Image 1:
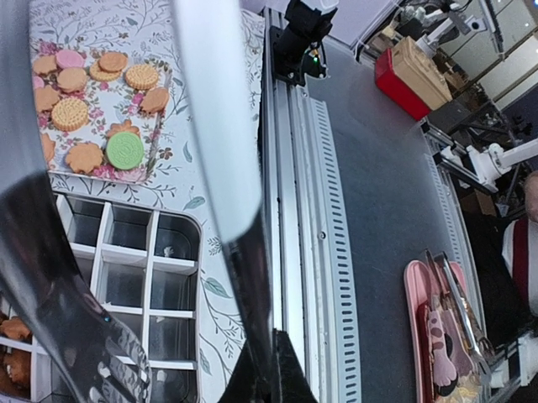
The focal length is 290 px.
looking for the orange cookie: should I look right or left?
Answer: left
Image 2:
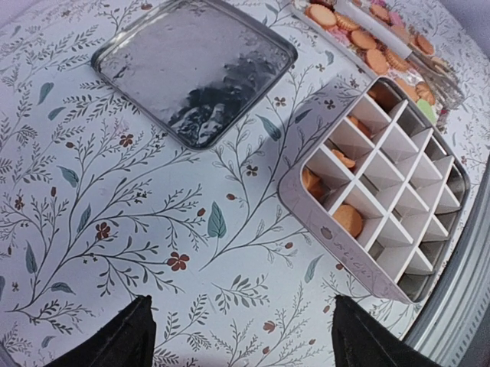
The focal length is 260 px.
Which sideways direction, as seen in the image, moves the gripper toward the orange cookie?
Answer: right
